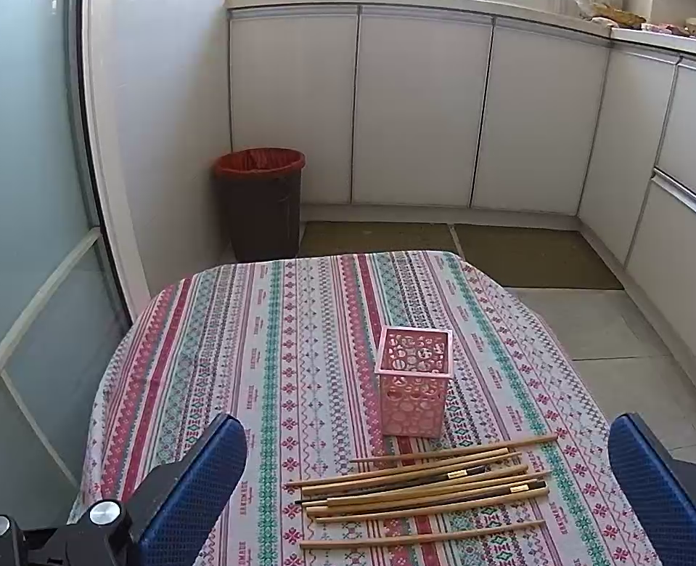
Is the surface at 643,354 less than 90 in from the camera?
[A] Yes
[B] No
A
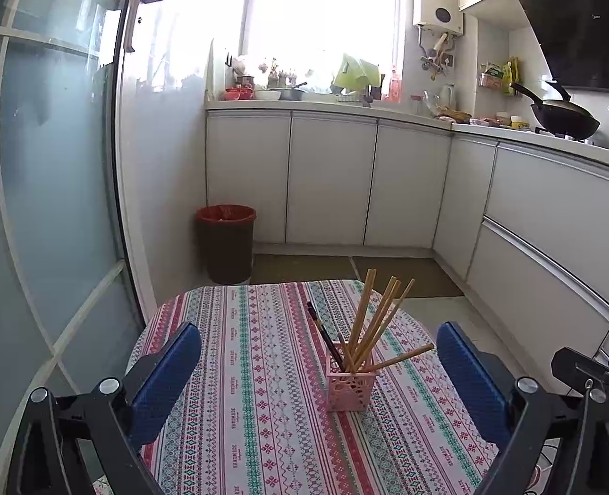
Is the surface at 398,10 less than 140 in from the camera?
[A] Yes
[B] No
A
